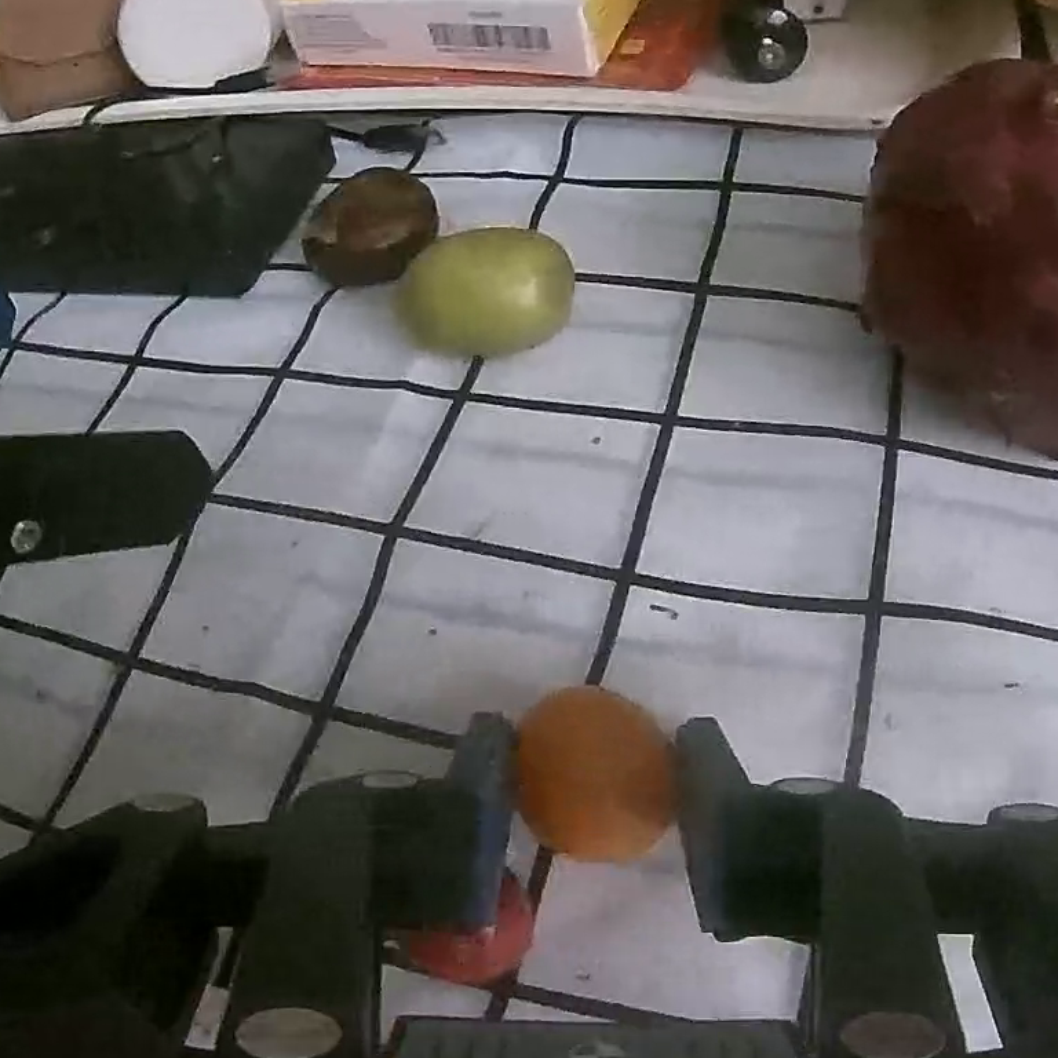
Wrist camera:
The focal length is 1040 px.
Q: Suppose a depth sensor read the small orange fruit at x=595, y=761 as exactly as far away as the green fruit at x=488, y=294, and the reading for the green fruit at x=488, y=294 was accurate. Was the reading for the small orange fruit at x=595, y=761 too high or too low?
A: Too high
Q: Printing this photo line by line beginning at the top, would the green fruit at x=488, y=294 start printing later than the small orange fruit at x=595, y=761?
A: No
